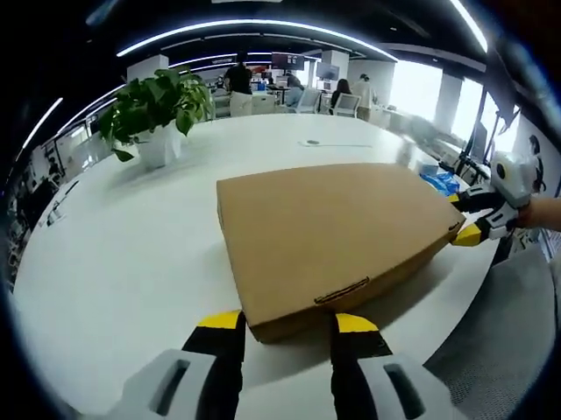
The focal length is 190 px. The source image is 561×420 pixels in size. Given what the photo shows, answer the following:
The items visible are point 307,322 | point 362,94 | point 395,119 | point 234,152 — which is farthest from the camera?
point 395,119

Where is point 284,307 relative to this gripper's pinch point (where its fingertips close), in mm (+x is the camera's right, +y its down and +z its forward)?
(0, -8, -31)

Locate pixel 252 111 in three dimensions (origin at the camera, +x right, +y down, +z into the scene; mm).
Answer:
(-564, -1819, 2431)

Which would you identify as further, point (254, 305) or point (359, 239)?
point (359, 239)

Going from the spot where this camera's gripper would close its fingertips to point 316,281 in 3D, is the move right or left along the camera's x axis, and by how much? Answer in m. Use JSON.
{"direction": "right", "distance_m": 0.018}

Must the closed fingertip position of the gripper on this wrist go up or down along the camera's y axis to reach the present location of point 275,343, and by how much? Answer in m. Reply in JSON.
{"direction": "down", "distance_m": 0.064}

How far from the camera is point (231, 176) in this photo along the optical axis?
377mm

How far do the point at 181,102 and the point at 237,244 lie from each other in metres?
0.484

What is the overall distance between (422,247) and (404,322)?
0.351 feet

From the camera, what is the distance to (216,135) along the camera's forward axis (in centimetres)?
61.9

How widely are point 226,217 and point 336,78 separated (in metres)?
4.064

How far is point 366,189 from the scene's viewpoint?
181 millimetres

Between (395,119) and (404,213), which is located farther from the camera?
(395,119)

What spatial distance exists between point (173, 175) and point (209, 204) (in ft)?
0.624

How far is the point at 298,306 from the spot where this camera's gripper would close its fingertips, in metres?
0.032

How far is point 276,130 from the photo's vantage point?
0.652 m

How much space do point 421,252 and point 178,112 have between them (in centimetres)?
50.5

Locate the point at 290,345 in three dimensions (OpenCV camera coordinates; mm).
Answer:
(2, 116, 156)

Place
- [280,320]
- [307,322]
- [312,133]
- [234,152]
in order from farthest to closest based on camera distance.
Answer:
[312,133], [234,152], [307,322], [280,320]

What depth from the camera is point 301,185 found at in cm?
17.4

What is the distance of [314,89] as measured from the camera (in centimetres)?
219.4

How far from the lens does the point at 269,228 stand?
0.133 metres

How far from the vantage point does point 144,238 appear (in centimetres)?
23.8

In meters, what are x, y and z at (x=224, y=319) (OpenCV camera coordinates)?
(-0.036, 0.052, 0.091)

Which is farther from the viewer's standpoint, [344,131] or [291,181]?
[344,131]

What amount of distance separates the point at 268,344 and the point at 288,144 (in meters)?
0.527

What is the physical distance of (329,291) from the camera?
3.97 inches
